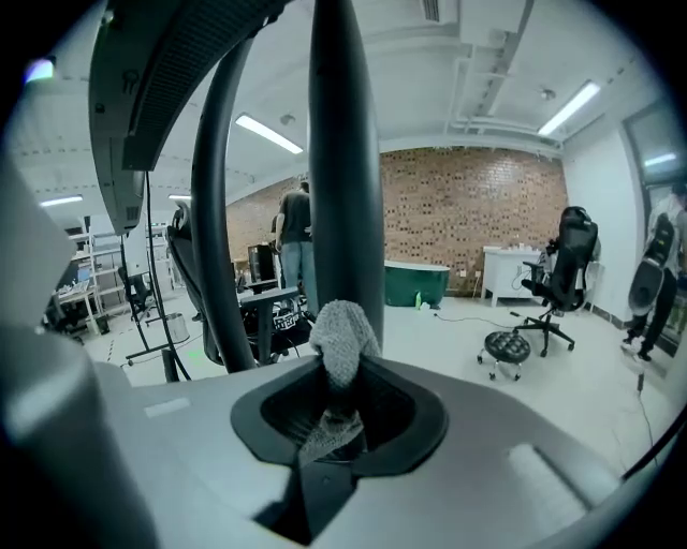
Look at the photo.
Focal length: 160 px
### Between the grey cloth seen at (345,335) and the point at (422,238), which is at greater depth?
the point at (422,238)

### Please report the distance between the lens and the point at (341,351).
0.09 m

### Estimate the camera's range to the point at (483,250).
2.04 m

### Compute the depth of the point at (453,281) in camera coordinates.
2.33 m

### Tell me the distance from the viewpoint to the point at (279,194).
3.07 m

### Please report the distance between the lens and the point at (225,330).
0.19 m

